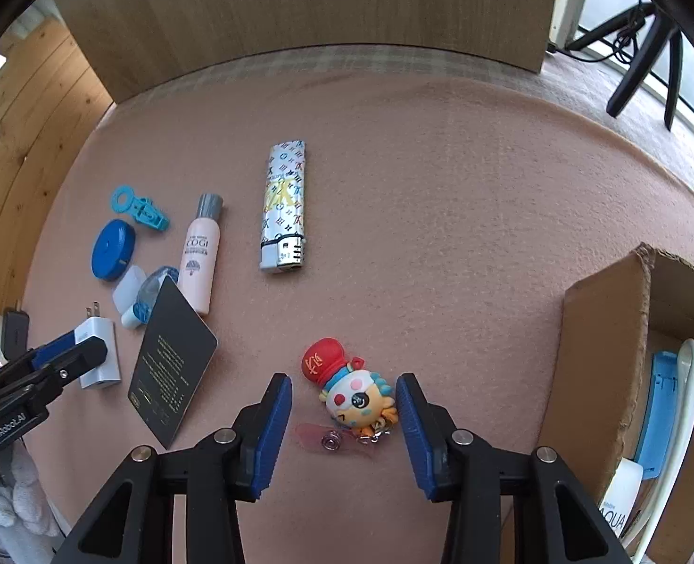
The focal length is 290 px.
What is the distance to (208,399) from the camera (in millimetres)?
138

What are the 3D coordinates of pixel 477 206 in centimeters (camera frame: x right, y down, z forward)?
(6.9, -4.1, 14.1)

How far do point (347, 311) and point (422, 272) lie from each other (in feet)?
0.133

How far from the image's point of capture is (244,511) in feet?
0.385

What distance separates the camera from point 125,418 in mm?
144

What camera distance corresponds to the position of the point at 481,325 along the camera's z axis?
0.126m

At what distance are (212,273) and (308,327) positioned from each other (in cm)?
6.3

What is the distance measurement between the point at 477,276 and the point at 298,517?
0.506ft

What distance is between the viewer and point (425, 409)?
3.45 inches

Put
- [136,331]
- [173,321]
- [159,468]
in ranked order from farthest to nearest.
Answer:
[136,331]
[173,321]
[159,468]

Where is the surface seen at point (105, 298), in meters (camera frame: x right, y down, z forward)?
(-0.193, 0.009, 0.173)

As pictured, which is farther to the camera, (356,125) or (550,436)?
(356,125)

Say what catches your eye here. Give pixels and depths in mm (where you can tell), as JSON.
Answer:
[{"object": "patterned lighter", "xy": [284, 205], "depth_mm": 148}, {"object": "clown keychain", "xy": [351, 392], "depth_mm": 110}, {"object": "pink COGI tube", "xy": [200, 257], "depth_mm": 143}, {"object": "cardboard box", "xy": [600, 356]}]

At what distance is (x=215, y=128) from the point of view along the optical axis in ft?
0.640

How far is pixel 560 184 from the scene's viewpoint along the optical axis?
0.136m

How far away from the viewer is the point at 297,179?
15.3 cm

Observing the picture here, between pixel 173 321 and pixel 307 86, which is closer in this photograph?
pixel 173 321

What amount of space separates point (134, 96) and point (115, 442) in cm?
43.6
